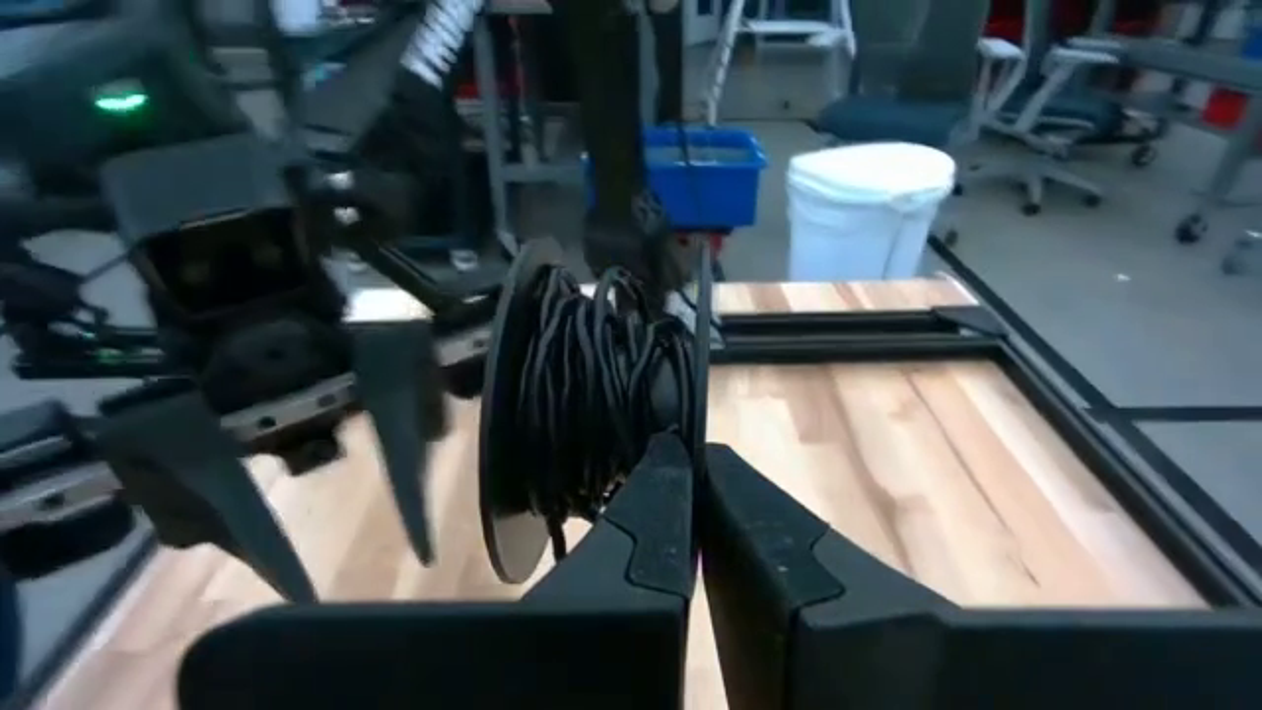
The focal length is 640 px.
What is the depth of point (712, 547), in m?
0.086
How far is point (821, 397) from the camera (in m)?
0.600
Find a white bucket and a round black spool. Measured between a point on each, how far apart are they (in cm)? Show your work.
White bucket: pixel (870, 188), depth: about 158.5 cm
Round black spool: pixel (515, 531), depth: about 13.0 cm
Offset across the image: about 76.5 cm
Depth offset = 158.5 - 13.0 = 145.5 cm
Total distance = sqrt(offset across the image^2 + depth offset^2) = sqrt(76.5^2 + 145.5^2) = 164.4 cm
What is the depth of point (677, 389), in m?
0.125
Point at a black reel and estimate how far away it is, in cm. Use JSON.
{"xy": [598, 363], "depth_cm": 12.7}
